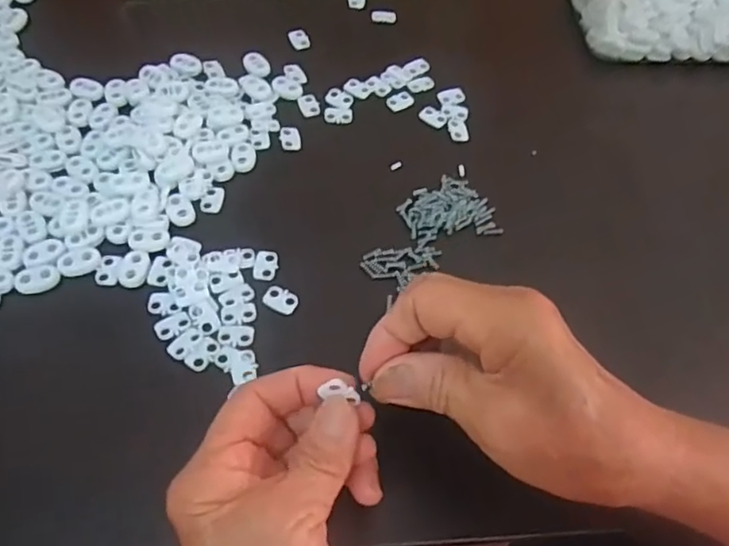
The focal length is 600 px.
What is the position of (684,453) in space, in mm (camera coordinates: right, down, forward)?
(116, 65, 216)

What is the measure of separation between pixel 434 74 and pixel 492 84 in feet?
0.14

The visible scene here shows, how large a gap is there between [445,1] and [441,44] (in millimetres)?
54

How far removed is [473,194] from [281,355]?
0.16m

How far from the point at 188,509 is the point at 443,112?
0.31m

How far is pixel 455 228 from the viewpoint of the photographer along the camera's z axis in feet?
1.20

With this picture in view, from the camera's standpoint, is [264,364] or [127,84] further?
[127,84]

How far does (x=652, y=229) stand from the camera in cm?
38.5

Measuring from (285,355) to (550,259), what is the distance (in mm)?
178

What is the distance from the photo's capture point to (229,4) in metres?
0.47

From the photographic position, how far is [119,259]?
0.34 m

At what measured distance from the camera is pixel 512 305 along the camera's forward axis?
214 millimetres

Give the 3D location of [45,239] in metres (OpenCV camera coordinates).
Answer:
(-0.181, -0.019, 0.339)

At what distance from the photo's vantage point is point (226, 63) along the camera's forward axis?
1.398ft

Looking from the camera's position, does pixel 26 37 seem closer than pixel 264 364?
No

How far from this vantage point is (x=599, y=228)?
0.39 meters

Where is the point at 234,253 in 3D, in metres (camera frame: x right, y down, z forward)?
(-0.075, -0.011, 0.345)

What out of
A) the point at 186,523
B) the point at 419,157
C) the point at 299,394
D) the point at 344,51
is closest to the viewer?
the point at 186,523

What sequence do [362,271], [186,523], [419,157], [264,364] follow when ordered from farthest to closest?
[419,157]
[362,271]
[264,364]
[186,523]

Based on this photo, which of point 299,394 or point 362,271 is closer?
point 299,394

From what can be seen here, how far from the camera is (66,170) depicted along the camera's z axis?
1.199ft

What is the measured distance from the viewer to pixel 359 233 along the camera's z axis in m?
0.36

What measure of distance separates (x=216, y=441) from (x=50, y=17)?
37.8cm
